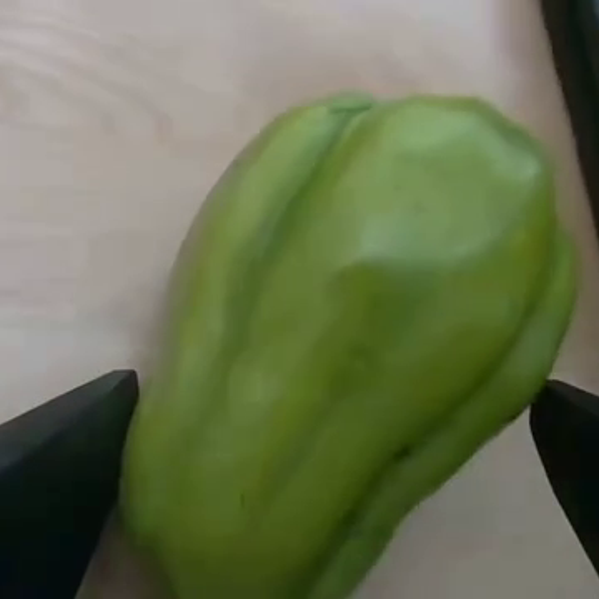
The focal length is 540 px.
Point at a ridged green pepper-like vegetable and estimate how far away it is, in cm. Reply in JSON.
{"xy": [373, 297], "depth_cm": 8.4}
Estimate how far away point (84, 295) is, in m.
0.120
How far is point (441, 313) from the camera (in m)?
0.085
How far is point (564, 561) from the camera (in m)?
0.148
